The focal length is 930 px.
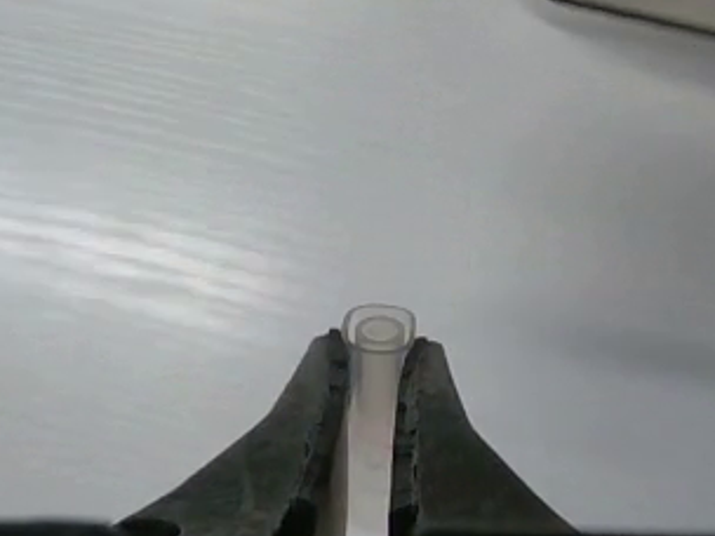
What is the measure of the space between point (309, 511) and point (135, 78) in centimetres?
17.9

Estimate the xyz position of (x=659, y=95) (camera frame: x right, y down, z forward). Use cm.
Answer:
(7.4, -4.2, 22.1)

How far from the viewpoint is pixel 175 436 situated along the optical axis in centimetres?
25.8

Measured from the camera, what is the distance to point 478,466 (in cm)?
9.3

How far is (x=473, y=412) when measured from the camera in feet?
0.802

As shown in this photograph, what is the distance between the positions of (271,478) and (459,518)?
2.0 centimetres

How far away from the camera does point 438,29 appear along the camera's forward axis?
225mm

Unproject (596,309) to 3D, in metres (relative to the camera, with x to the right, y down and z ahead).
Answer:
(0.061, 0.011, 0.234)

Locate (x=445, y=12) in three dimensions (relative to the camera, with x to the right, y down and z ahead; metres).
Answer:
(0.022, -0.062, 0.224)

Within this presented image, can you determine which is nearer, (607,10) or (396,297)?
(607,10)

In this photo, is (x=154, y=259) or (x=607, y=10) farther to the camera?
(x=154, y=259)

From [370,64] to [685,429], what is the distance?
4.89 inches

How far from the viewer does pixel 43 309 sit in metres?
0.255

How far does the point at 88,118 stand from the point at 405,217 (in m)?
0.086

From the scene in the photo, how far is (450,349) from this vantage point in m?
0.242

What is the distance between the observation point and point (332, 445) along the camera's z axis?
100 millimetres

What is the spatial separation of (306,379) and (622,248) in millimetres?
131

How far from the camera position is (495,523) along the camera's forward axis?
0.077 metres

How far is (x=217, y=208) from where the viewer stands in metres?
0.243

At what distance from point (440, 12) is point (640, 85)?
5.2cm

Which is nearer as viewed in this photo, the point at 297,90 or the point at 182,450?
the point at 297,90
